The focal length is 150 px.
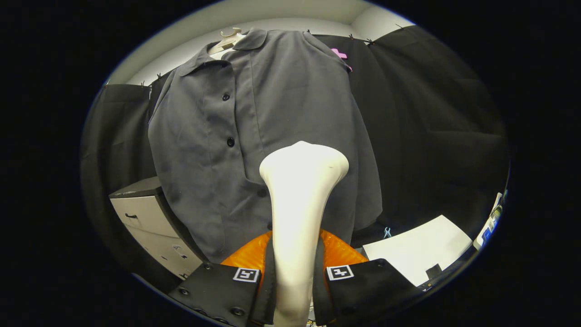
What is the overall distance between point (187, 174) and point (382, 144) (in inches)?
37.89

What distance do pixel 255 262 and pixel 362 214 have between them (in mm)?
293

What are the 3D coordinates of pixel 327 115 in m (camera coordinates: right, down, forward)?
(0.049, -0.092, 0.205)

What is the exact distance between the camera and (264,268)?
2.78 inches

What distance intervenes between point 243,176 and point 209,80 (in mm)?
238

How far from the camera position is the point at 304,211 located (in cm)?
10.8

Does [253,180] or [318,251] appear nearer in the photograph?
[318,251]

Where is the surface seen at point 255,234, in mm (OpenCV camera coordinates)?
(-76, 146, 260)

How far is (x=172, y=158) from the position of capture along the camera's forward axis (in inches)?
8.86

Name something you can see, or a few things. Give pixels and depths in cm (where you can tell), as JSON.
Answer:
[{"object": "hanger", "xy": [229, 38]}, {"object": "grey shirt", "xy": [254, 136], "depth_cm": 22.6}]

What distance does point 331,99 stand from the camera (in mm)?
196

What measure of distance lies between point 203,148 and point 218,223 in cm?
16.6

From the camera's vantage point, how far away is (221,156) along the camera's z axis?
0.753 ft

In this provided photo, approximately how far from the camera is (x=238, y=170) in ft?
0.75

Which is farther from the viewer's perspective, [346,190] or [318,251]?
[346,190]

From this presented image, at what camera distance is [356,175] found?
22.4 cm

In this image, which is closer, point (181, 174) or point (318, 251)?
point (318, 251)

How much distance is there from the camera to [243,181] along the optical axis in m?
0.23
